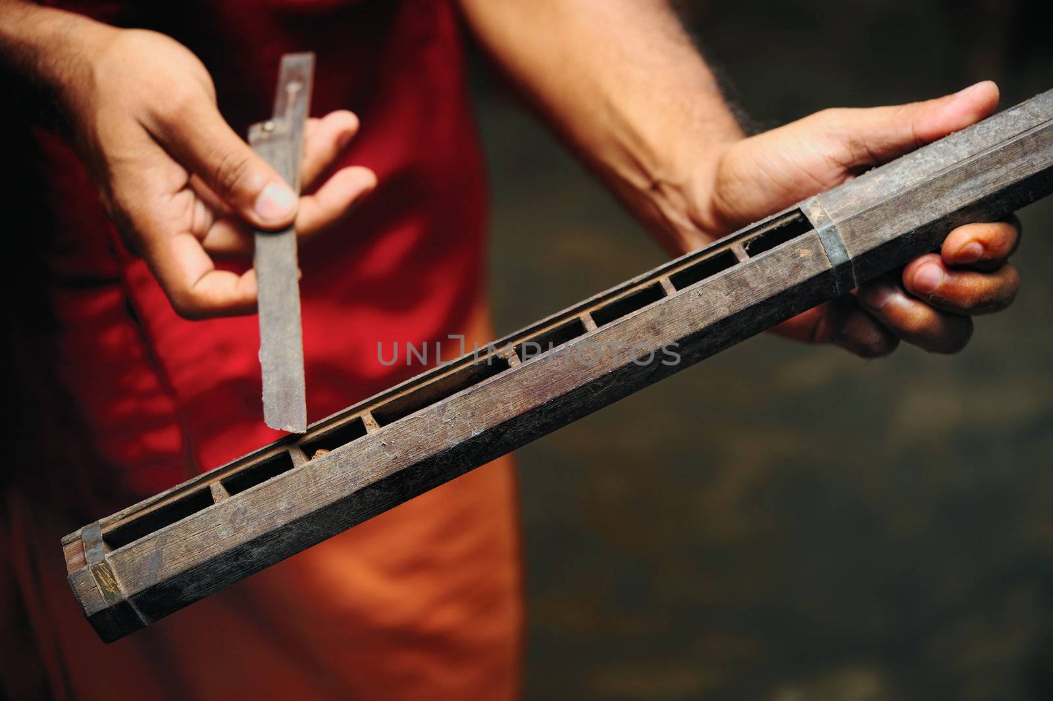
> Measure the long wooden tool at (283, 253) to the surface at (78, 83), straight line. Use cm.
They're about 11.2 cm apart.
> Distance, the surface at (328, 265) to the surface at (191, 334)? Use cm.
Straight line: 8.4 cm.
> So how far away from us is the long wooden tool at (283, 253) in this picture? Use cm.
That's 57.6 cm.
> What distance separates the surface at (328, 265) from the camera? Use cm.
Looks like 64.7 cm.
> In this picture, how far from the camera is the surface at (191, 334)? Use cm.
About 59.0 cm from the camera.
